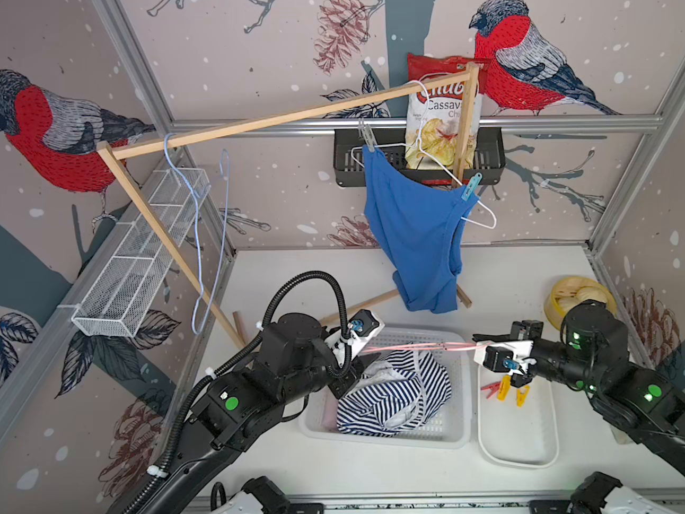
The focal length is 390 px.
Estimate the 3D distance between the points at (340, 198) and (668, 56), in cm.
86.4
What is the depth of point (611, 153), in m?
1.067
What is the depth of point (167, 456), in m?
0.429
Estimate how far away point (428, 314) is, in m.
1.051
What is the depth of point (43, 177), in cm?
63.8
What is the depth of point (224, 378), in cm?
47.5
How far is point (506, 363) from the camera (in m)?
0.525
